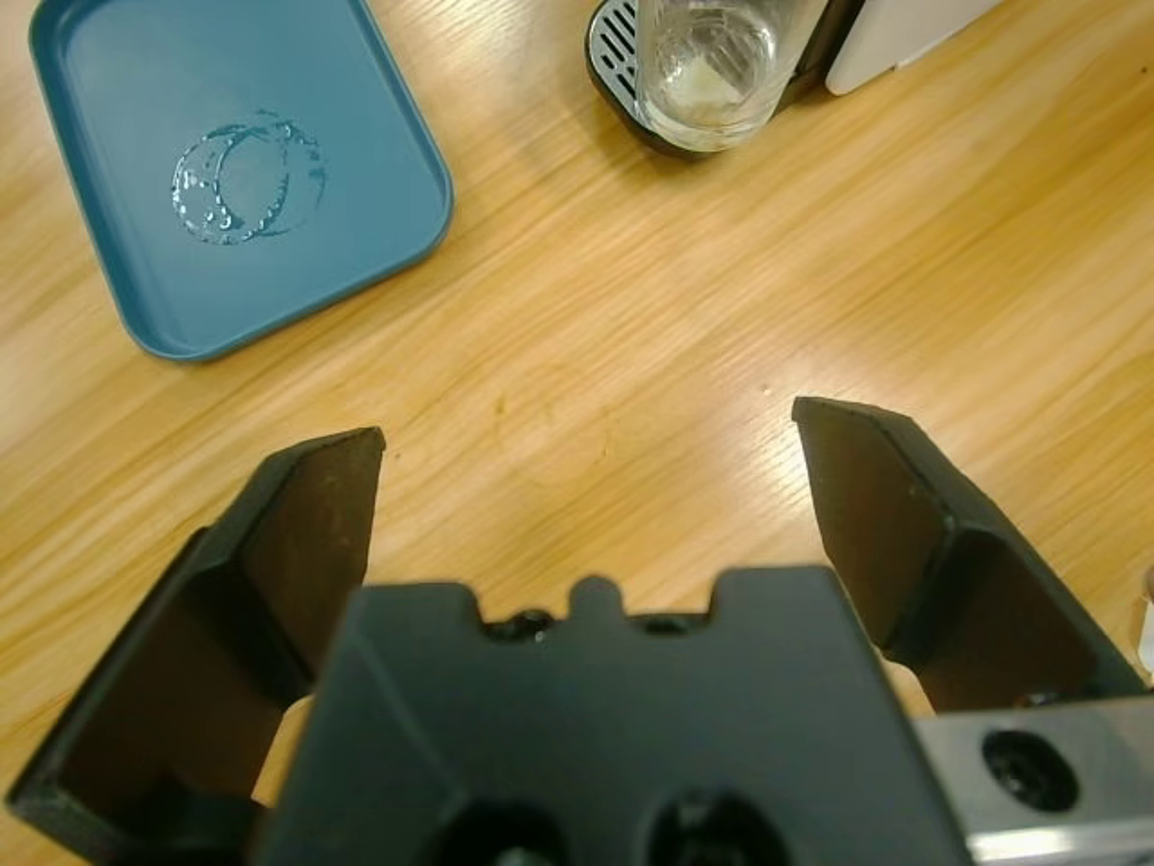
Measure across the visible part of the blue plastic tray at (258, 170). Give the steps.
Real span ≈ 17.3 cm
Opposite edges: (77, 197), (401, 78)
Span in the image = √((401 − 77)² + (197 − 78)²) = 345 px
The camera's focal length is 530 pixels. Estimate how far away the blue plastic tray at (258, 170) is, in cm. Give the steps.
Distance from the camera = focal length × real span / span in the image = 530 × 17.3 / 345 = 26.6 cm
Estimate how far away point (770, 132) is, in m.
0.266
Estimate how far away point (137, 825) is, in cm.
5.4
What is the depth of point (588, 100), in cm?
26.8
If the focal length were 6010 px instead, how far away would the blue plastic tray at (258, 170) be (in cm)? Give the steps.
Distance from the camera = focal length × real span / span in the image = 6010 × 17.3 / 345 = 301.4 cm
